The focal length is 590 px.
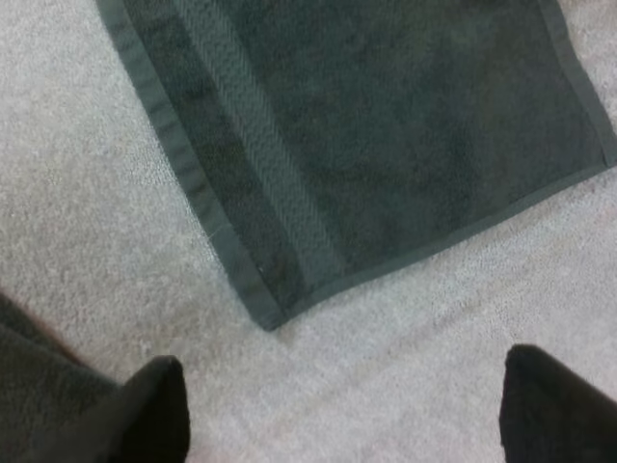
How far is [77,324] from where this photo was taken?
36.4 centimetres

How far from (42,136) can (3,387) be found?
0.509 ft

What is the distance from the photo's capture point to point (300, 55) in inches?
15.40

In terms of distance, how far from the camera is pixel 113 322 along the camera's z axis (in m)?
0.366

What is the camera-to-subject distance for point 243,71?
387 millimetres

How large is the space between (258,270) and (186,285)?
0.152ft

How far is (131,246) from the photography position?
1.217 feet

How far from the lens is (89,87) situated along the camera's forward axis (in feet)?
1.233

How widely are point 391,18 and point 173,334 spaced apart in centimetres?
25.4

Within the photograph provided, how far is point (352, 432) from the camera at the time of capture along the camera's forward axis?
0.377 m

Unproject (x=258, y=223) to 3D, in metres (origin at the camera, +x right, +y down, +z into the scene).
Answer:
(-0.040, -0.012, 0.379)

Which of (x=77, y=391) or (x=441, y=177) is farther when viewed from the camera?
(x=441, y=177)

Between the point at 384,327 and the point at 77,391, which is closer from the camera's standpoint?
the point at 77,391

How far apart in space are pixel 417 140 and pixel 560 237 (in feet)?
0.386

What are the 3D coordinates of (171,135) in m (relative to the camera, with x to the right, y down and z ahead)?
(-0.096, -0.069, 0.379)

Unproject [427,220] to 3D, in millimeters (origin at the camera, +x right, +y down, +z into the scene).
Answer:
(71, -15, 391)

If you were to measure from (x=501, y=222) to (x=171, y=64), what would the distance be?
24.2cm

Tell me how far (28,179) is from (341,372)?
9.07 inches

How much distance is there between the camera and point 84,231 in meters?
0.368

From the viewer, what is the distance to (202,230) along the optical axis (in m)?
0.376
